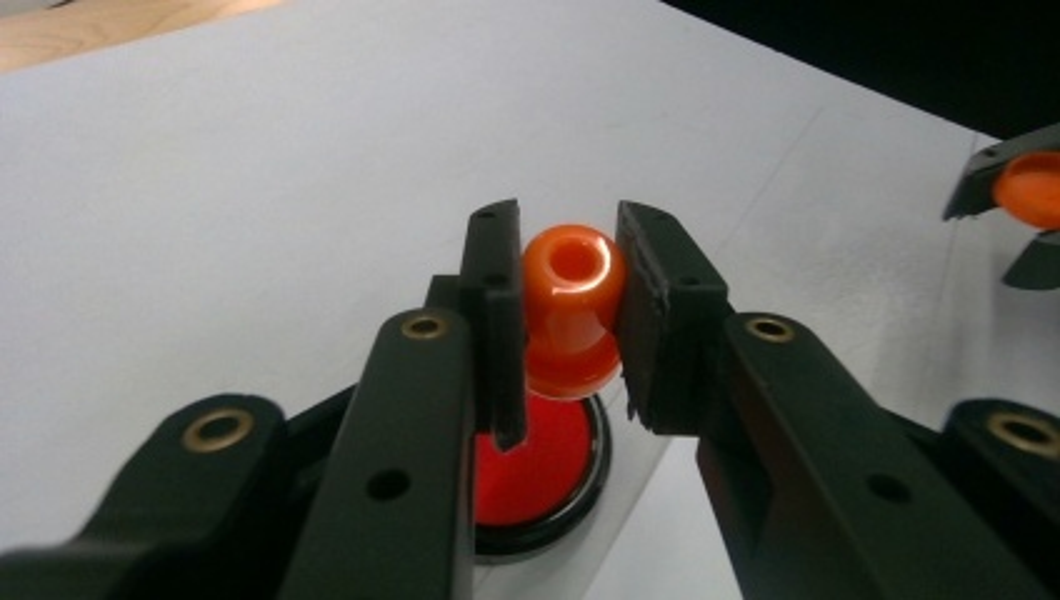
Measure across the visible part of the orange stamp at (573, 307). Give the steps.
Physical size ~ 3.3 cm
Opposite edges: (573, 226), (573, 398)
Apparent size = 398 - 226 = 172 px
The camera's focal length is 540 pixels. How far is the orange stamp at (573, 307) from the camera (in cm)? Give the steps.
Distance from the camera = focal length * physical size / apparent size = 540 * 3.3 / 172 = 10.4 cm
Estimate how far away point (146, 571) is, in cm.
3.8
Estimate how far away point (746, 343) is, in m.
0.07
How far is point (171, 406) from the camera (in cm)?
15.4
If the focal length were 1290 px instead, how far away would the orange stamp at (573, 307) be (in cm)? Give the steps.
Distance from the camera = focal length * physical size / apparent size = 1290 * 3.3 / 172 = 24.8 cm
